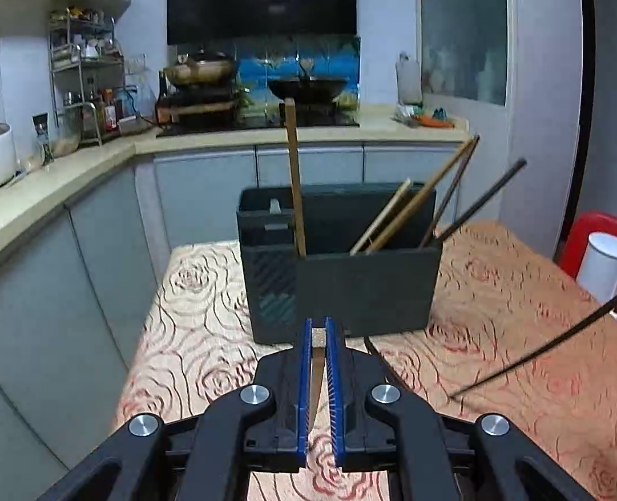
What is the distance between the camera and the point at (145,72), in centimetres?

141.8 cm

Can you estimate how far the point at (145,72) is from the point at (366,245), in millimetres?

1592 mm

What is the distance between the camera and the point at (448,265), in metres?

0.536 m

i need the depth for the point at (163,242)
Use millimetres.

1260 mm

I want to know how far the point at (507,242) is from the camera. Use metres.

0.600 m

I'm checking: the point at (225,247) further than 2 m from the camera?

no

